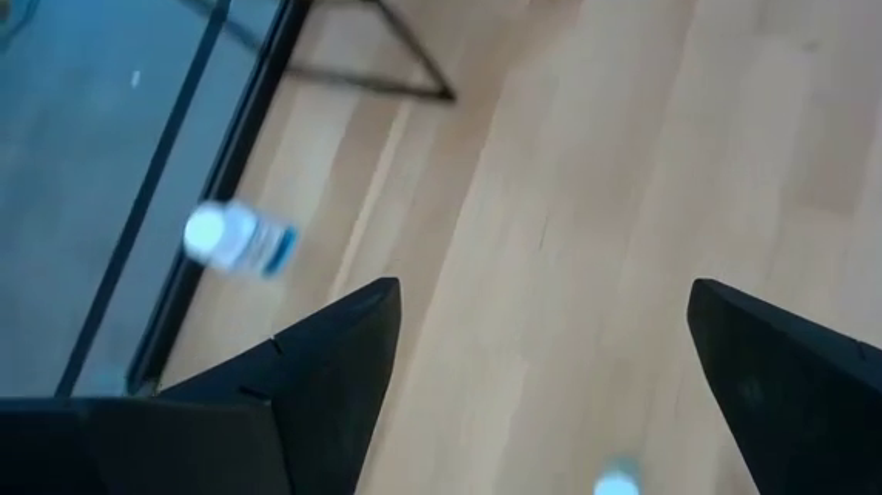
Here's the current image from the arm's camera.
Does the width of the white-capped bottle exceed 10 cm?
No.
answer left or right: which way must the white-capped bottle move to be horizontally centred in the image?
Right.
